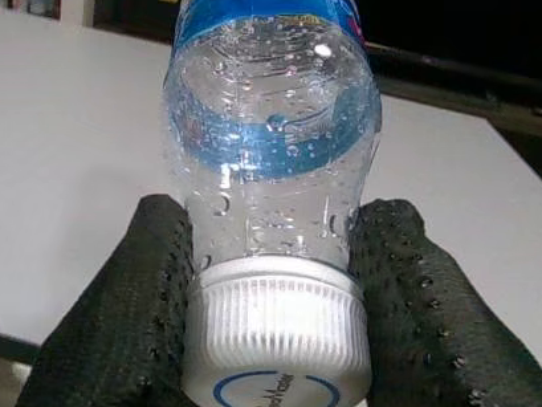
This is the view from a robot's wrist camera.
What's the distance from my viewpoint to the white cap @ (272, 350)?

Roughly 0.075 meters.

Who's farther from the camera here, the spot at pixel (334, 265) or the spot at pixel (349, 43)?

The spot at pixel (349, 43).

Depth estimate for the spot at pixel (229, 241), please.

Roughly 0.092 meters.

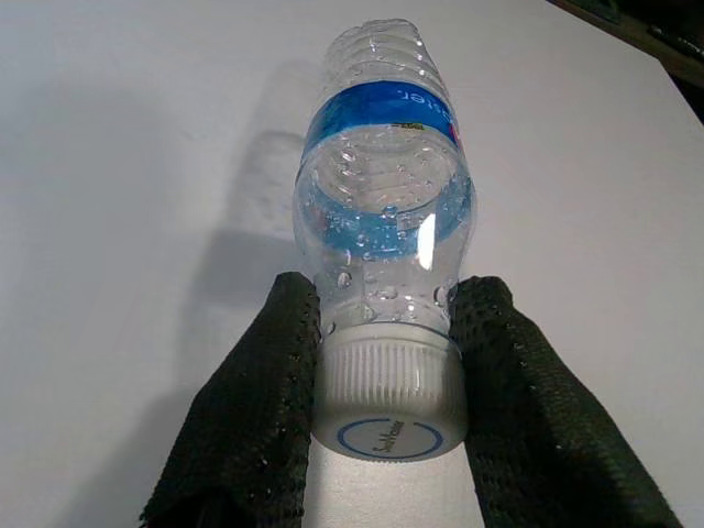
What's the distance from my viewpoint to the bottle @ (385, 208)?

Roughly 0.104 meters.

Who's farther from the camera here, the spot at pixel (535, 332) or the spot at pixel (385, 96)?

The spot at pixel (385, 96).

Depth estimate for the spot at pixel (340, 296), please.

Roughly 0.092 meters.

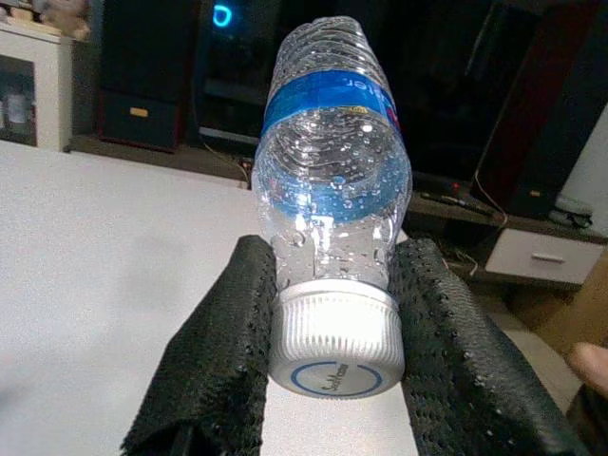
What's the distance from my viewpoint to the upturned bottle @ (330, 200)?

Roughly 0.103 meters.

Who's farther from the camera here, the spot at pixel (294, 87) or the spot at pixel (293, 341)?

The spot at pixel (294, 87).

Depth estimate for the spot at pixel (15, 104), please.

Roughly 1.107 meters.

